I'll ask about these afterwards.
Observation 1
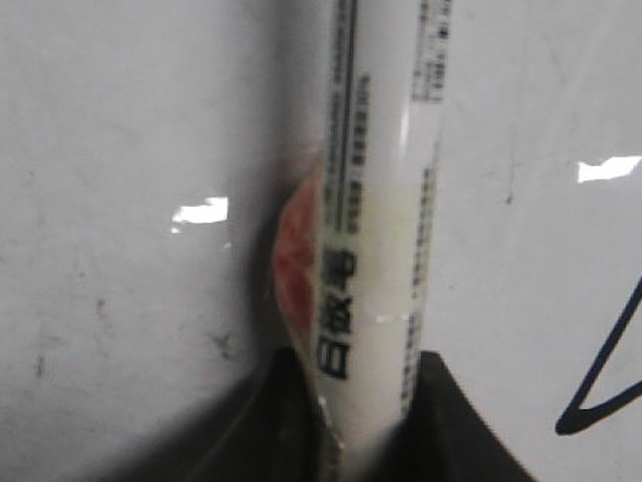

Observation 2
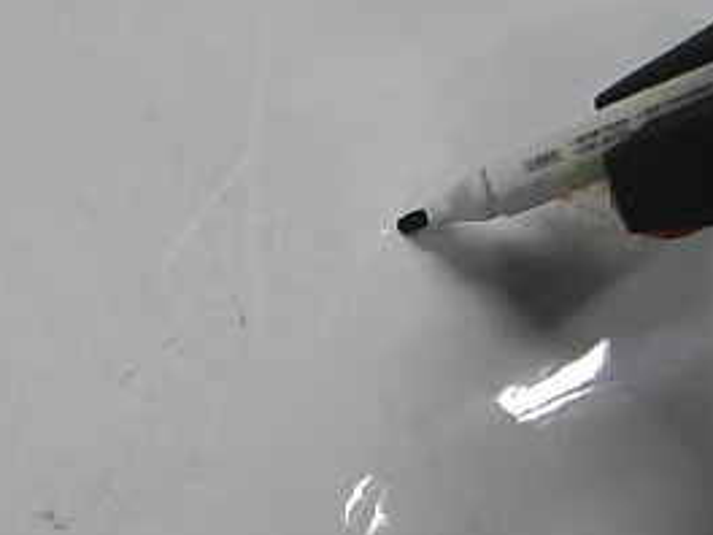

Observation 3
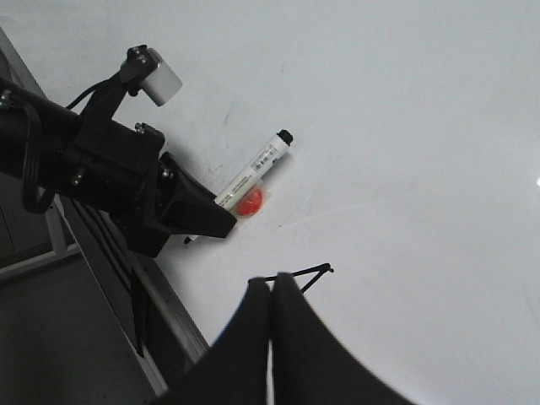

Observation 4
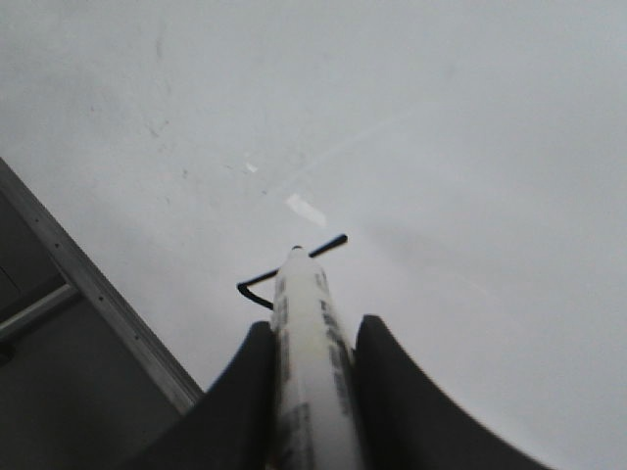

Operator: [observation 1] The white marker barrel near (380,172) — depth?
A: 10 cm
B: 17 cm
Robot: A
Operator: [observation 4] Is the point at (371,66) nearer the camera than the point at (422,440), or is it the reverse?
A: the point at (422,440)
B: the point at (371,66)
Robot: A
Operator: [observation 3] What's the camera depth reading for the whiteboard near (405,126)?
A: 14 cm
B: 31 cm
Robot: B
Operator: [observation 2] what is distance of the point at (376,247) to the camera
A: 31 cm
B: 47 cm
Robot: A
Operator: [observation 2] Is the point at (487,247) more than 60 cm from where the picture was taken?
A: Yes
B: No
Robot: B
